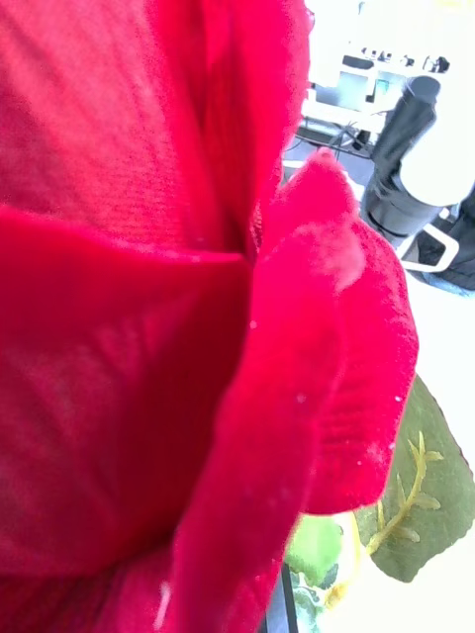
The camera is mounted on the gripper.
- What's the straight distance from the point at (342, 131) over to the point at (350, 134)? Measure in feet.
- Estimated: 0.7 feet.
- What depth would a depth sensor at the camera report for the point at (350, 134)? Measure in feet.
- Looks like 10.5 feet.
- Less than 20 feet between the lens and the point at (357, 78)? Reply YES or NO.
- YES
- Is the point at (342, 131) less than 14 feet out from the lens? Reply YES or NO.
- YES
